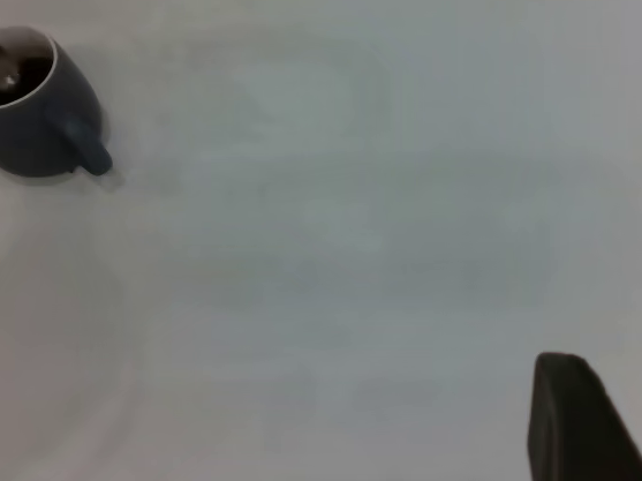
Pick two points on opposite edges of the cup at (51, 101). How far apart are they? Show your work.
Real size ≈ 10.5 cm
Endpoints: (51, 38), (51, 175)
Apparent size = 175 - 38 = 137 px
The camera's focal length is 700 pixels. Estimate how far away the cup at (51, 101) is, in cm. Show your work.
Distance = focal length × real size / apparent size = 700 × 10.5 / 137 = 53.6 cm
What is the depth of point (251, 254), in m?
0.525
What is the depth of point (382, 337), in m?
0.495
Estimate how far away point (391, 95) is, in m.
0.603
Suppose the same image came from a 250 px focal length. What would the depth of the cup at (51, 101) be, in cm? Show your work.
Distance = focal length × real size / apparent size = 250 × 10.5 / 137 = 19.2 cm
